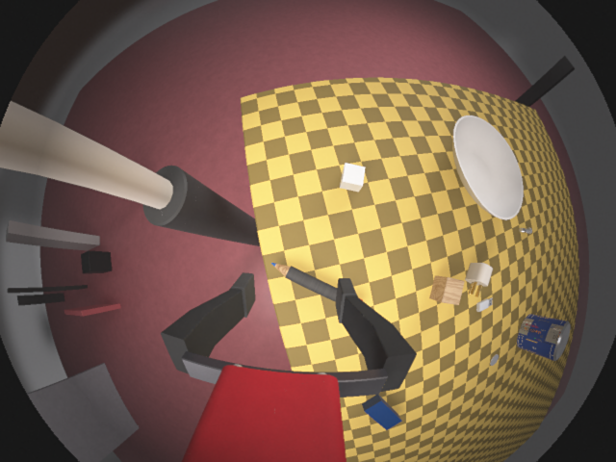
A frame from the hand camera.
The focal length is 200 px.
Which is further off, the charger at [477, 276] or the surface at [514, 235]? The surface at [514, 235]
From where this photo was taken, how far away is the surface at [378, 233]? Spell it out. Twenty-four centimetres
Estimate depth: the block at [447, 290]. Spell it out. Nineteen centimetres
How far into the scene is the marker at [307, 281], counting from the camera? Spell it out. Twenty-two centimetres
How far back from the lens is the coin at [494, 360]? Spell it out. Twenty centimetres
